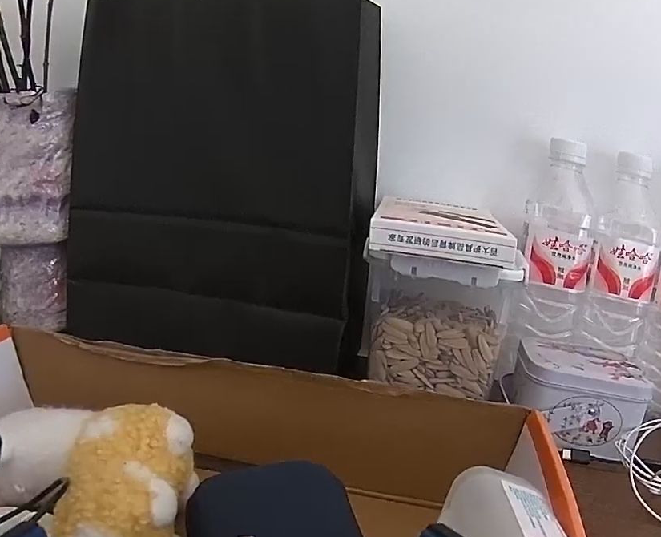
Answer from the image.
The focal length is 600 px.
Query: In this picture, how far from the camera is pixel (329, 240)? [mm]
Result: 446 mm
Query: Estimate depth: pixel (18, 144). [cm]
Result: 48.2 cm
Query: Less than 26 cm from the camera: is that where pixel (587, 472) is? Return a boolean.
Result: false
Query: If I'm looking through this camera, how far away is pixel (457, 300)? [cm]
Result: 43.5 cm
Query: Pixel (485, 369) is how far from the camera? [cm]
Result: 43.2 cm
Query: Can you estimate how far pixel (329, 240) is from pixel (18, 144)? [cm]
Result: 29.5 cm
